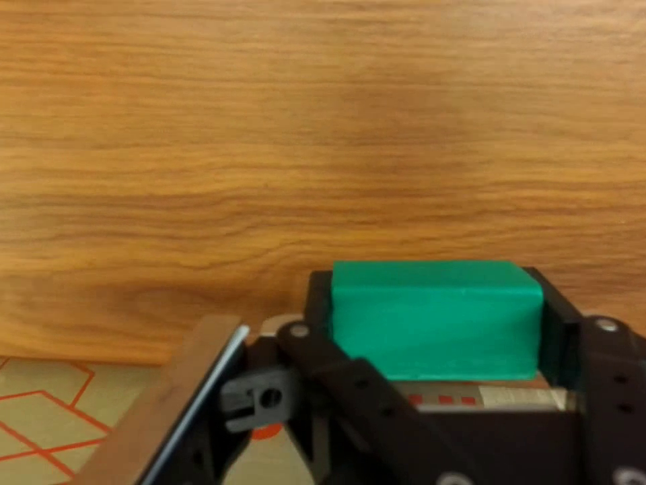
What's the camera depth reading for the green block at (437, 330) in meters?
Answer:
approximately 0.146 m
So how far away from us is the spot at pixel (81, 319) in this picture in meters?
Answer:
approximately 0.235 m
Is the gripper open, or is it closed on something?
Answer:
The gripper is closed on a block held between its fingers.
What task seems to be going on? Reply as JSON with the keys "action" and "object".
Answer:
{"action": "holding or moving", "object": "green block"}
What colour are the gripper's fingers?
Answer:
Black
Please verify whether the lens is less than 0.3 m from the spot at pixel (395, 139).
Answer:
yes
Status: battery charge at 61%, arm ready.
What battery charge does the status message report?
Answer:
61%
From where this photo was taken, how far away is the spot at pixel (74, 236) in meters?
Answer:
approximately 0.224 m
